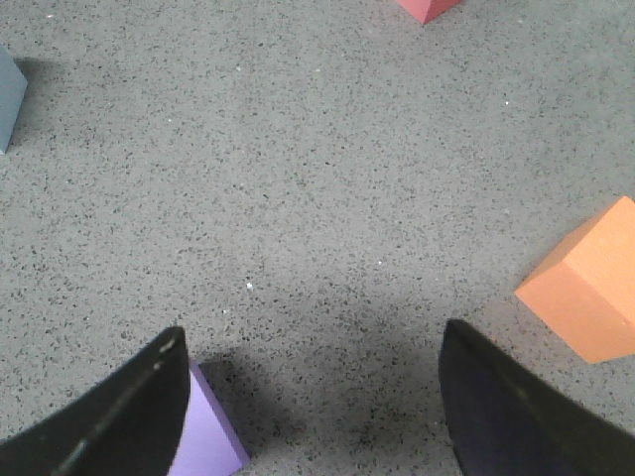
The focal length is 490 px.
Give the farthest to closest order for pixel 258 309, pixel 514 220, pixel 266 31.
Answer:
pixel 266 31, pixel 514 220, pixel 258 309

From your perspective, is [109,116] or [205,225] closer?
[205,225]

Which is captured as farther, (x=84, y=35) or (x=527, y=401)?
(x=84, y=35)

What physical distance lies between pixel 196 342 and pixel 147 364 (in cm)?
19.9

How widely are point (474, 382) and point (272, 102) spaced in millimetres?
296

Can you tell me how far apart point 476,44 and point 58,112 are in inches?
12.59

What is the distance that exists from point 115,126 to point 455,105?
0.810 feet

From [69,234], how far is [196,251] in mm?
79

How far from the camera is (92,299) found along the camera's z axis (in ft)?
0.96

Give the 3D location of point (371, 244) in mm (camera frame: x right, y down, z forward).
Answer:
(37, 12, 319)

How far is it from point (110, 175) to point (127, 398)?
0.27 metres

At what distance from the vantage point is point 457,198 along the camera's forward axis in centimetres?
33.7

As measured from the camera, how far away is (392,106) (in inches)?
14.35

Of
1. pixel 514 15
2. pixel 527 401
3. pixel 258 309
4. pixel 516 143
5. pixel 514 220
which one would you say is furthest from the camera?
pixel 514 15

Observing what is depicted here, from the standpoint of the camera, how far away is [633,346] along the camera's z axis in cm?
25.8

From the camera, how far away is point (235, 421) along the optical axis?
0.888ft

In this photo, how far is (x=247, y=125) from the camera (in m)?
0.35

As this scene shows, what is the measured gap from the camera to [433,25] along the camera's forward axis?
0.40 metres

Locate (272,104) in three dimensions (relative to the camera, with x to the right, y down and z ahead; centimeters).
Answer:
(-3.1, -8.9, 35.7)

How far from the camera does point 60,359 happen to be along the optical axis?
277 mm

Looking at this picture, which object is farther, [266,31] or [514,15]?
[514,15]

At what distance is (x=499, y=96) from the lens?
0.38 m

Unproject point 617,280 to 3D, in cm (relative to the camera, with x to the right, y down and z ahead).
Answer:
(15.8, 2.8, 25.6)
